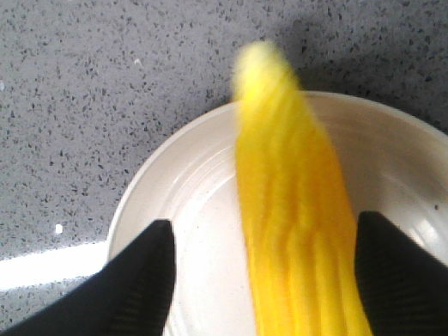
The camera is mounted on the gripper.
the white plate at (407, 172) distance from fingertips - 0.084 metres
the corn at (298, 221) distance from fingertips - 0.034 metres
